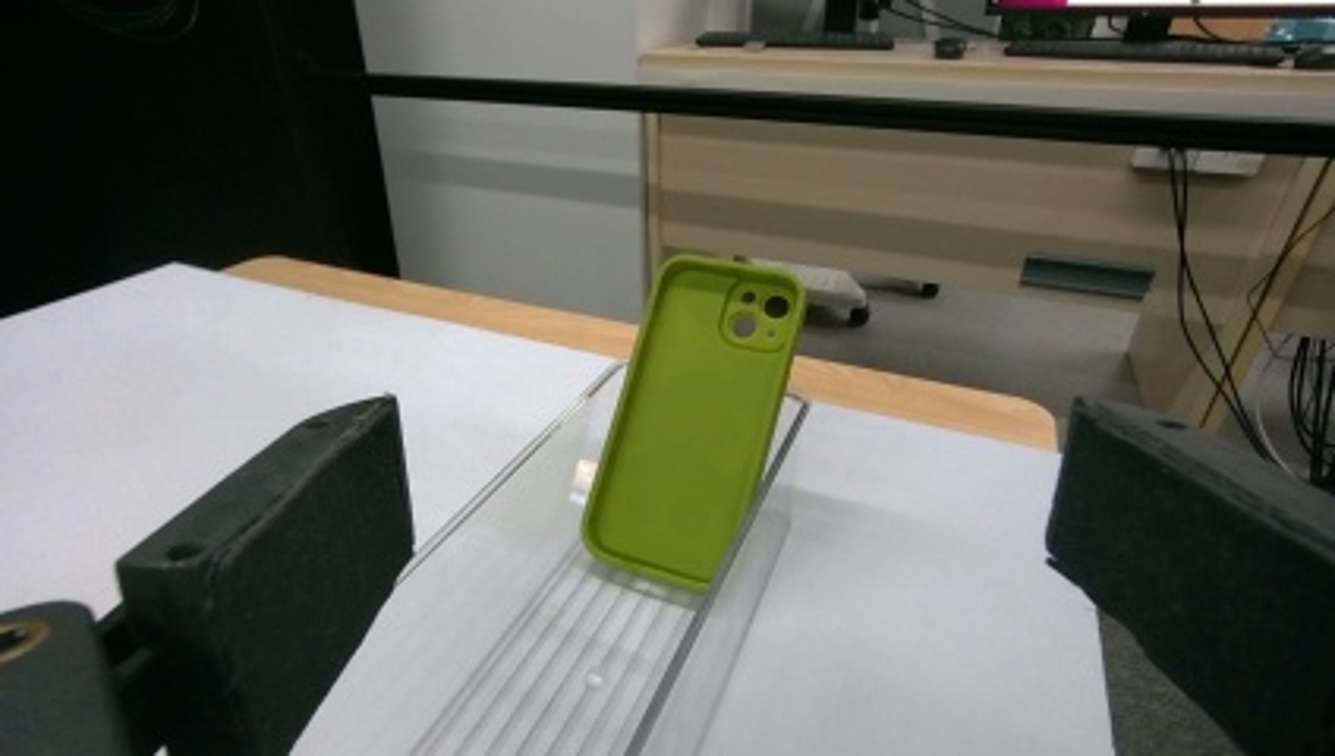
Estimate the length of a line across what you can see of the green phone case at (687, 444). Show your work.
Actual size ≈ 15.3 cm
Endpoints: (647, 576), (743, 266)
Apparent size = √((743 - 647)² + (576 - 266)²) = 325 px
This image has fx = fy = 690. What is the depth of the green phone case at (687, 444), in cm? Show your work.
Distance = focal length · actual size / apparent size = 690 · 15.3 / 325 = 32.5 cm
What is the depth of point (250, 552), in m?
0.062
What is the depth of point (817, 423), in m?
0.424
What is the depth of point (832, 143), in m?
1.357
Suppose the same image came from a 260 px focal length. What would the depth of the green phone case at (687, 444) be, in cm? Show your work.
Distance = focal length · actual size / apparent size = 260 · 15.3 / 325 = 12.2 cm
